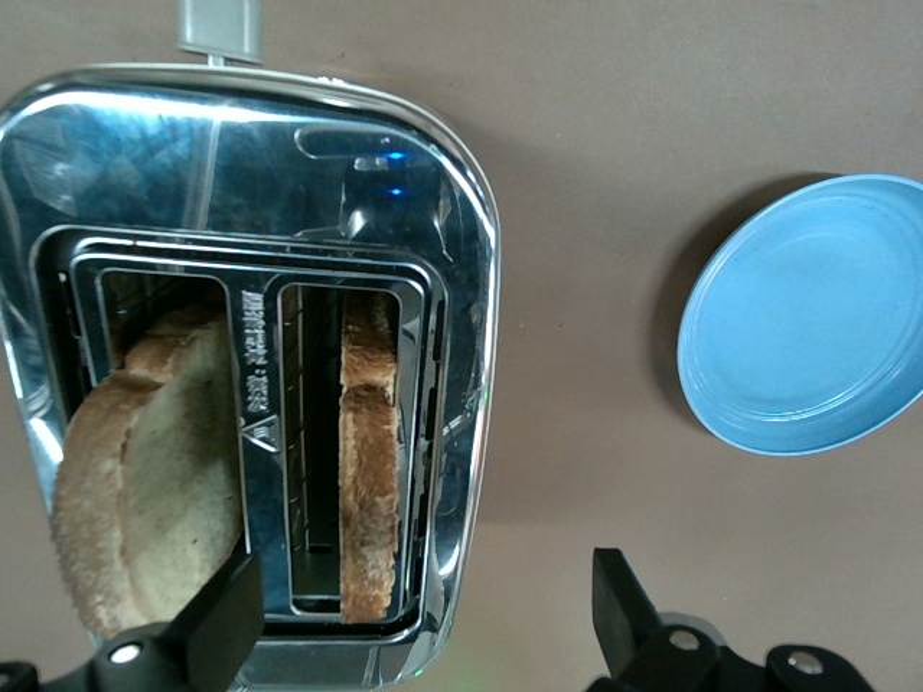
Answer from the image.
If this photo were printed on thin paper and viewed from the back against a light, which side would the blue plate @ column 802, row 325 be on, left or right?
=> left
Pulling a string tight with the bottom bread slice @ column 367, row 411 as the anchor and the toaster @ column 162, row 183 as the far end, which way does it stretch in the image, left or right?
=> left
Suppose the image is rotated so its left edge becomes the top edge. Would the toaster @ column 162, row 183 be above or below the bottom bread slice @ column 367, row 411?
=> above
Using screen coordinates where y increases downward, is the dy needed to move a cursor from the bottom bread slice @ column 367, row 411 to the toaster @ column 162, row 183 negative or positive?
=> negative
